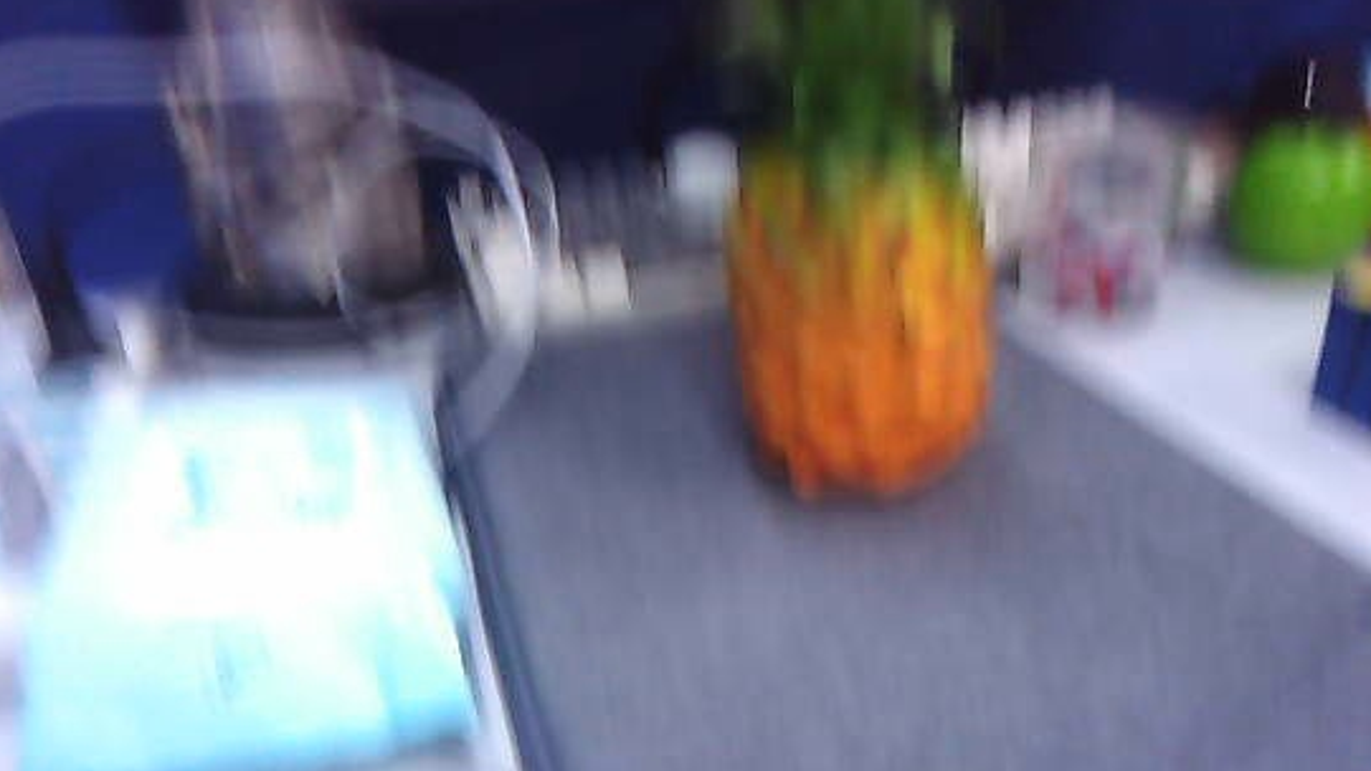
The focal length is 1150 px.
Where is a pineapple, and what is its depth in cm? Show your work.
Location: (857, 247)
Endpoints: (730, 227), (973, 210)
Span in pixels = √((973 − 730)² + (227 − 210)²) = 244 px
True span ≈ 8.3 cm
Distance from the camera = focal length × true span / span in pixels = 1150 × 8.3 / 244 = 39.1 cm
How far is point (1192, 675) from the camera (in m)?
0.318
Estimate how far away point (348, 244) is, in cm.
60.7
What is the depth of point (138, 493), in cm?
37.1
